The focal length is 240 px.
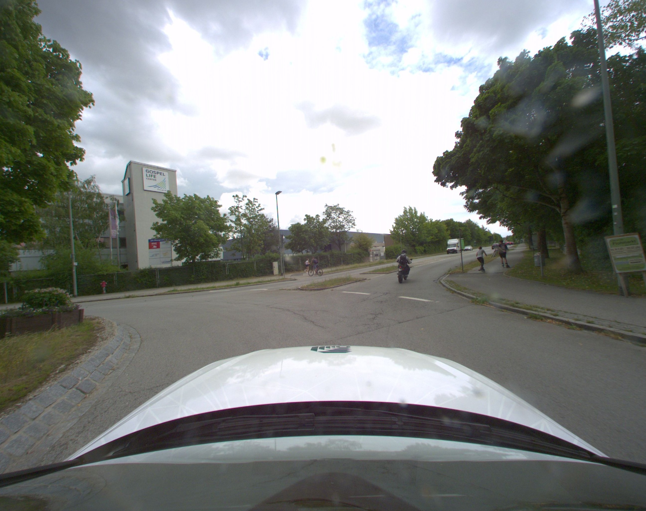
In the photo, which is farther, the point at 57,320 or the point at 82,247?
the point at 82,247

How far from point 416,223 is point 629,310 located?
2251 inches

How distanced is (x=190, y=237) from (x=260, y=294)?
1277cm

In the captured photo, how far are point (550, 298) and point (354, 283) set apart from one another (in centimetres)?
892

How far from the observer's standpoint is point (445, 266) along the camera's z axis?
20.7 meters

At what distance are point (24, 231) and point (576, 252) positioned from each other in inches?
678

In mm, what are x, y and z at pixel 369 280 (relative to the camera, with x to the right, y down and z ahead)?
(2632, 1620, 15087)

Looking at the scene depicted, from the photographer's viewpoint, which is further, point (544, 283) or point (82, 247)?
point (82, 247)

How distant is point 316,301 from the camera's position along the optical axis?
8800mm

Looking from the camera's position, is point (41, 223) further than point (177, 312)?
No

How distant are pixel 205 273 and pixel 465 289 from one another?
72.9 ft

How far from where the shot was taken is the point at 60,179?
19.3 ft

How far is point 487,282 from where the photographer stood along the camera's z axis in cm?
1004

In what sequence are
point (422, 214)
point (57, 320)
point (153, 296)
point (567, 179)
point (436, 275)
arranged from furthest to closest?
point (422, 214)
point (153, 296)
point (436, 275)
point (567, 179)
point (57, 320)

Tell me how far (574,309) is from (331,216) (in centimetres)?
3212

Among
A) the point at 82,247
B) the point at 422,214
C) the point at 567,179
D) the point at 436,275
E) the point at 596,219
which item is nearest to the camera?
the point at 596,219

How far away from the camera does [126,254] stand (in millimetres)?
37229

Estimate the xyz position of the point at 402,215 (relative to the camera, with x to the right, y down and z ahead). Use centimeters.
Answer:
(1839, -935, 5914)

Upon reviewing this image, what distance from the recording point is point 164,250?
73.6ft

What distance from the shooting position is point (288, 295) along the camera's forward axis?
37.1 feet

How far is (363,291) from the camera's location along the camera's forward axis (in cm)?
1079

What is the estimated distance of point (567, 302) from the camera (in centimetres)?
585

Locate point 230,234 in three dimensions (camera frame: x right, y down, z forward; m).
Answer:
(-11.30, -2.28, 28.26)
